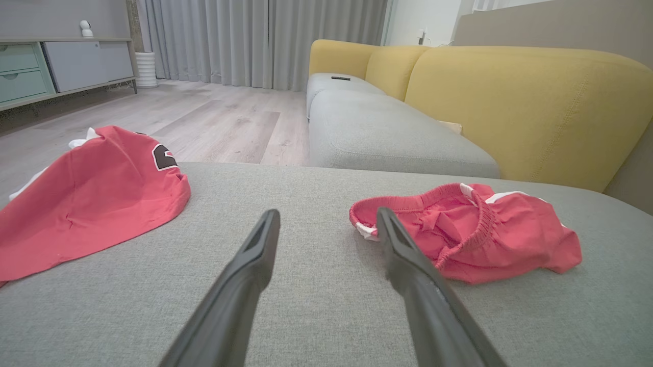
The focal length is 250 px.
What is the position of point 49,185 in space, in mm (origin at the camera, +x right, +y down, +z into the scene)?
(-333, -11, 283)

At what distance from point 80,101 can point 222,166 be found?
264.2cm

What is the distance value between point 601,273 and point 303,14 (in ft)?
12.561

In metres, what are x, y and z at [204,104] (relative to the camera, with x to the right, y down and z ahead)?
(-1.160, -0.855, 2.339)

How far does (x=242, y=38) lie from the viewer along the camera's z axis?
127.24 inches

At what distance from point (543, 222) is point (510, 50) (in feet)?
3.072

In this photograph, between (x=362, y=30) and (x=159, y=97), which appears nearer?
(x=159, y=97)

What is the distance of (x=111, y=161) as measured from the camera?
317 mm

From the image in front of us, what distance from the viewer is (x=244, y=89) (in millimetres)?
3258

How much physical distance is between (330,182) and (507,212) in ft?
0.826

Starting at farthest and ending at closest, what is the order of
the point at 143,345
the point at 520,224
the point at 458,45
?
the point at 458,45
the point at 520,224
the point at 143,345

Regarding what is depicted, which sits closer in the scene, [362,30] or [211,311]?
[211,311]

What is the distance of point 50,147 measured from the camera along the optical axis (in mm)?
1253

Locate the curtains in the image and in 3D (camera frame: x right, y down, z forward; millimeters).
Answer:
[255,41], at (-947, -2046, 3263)

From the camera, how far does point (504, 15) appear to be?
4.069 ft

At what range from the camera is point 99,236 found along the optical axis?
0.270 meters

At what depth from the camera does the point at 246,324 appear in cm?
6.7

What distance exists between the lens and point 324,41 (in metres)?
2.678
